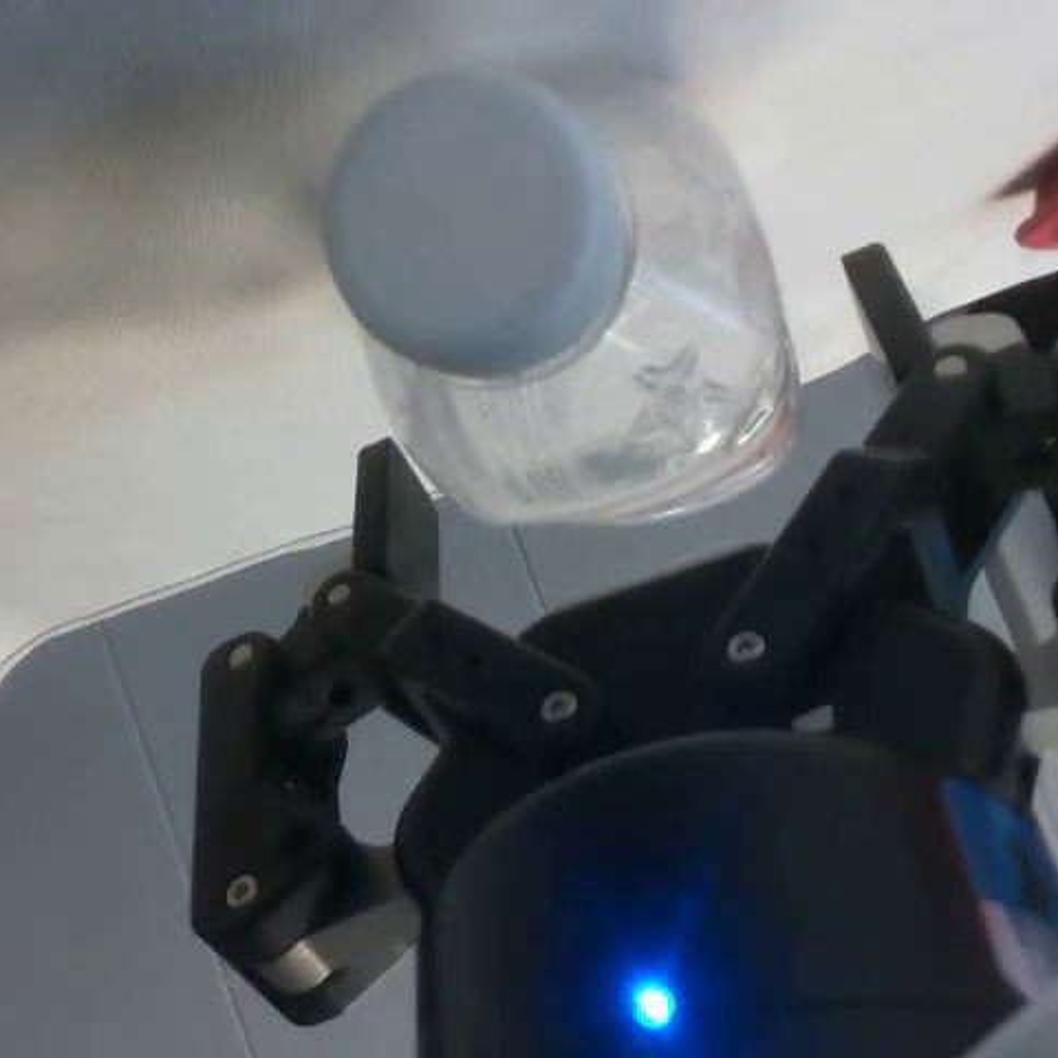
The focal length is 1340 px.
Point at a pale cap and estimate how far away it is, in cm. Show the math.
Position in the image: (479, 217)
Edges: (406, 85), (541, 365)
Apparent span = sqrt((541 - 406)**2 + (365 - 85)**2) = 311 px
True span ~ 3.3 cm
Depth = focal length * true span / apparent span = 1340 * 3.3 / 311 = 14.2 cm
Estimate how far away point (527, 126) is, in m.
0.140
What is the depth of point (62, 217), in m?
0.187
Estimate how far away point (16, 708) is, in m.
1.293
